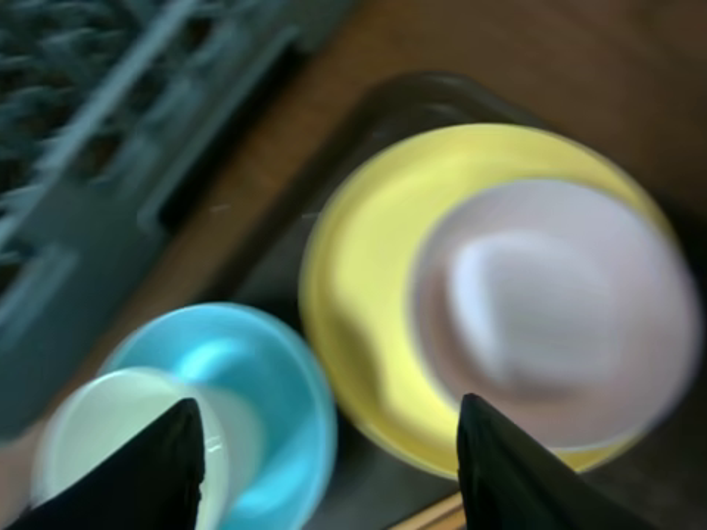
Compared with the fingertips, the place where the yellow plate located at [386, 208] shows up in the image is higher.
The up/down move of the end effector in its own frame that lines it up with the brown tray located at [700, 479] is 11.6 cm down.
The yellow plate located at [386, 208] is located 19.2 cm from the end effector's fingertips.
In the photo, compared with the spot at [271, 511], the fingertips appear higher.
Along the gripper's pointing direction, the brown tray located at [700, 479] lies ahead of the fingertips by 9.2 cm.
